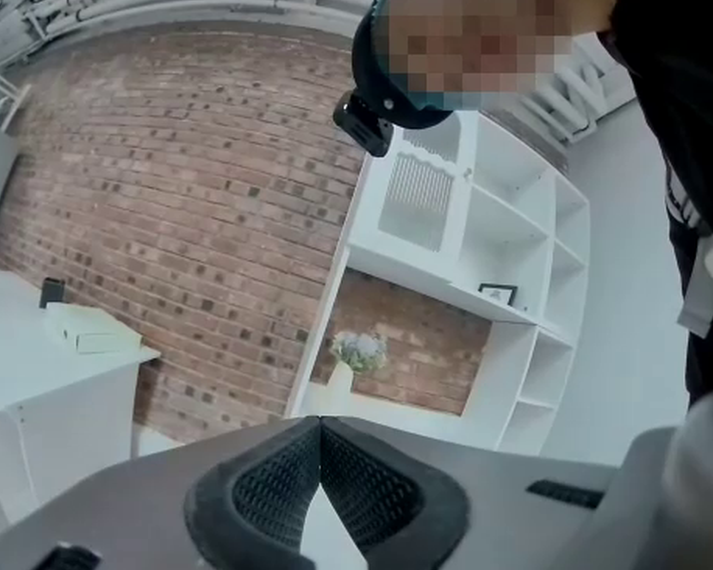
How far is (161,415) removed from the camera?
65.3cm

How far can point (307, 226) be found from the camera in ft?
2.776

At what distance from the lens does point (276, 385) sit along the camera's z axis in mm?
782

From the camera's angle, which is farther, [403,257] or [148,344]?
[148,344]

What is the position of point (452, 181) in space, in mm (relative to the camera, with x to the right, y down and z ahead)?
(276, -293, 635)

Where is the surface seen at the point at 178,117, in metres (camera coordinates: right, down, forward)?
(-0.749, -0.768, 0.735)

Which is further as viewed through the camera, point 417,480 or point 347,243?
point 347,243

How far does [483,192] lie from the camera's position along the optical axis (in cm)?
67.4

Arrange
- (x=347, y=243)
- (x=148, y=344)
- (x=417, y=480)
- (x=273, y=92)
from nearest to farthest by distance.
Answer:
(x=417, y=480) → (x=347, y=243) → (x=148, y=344) → (x=273, y=92)

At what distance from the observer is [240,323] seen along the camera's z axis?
0.765m

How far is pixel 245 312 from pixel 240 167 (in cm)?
56.8

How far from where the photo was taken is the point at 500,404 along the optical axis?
72.3 centimetres

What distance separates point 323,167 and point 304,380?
2.562ft

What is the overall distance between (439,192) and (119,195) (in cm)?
121.8

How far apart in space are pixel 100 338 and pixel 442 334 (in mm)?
1214

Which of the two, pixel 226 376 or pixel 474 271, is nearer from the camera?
pixel 226 376

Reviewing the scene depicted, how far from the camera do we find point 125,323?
2.113ft

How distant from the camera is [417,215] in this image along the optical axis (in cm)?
60.7

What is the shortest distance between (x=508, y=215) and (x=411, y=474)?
894 mm

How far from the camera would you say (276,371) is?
78.6 centimetres

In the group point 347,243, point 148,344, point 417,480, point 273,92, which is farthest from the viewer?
point 273,92

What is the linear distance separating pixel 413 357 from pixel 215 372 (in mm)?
768

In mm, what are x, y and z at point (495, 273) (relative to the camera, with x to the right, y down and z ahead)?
(591, -54, 949)
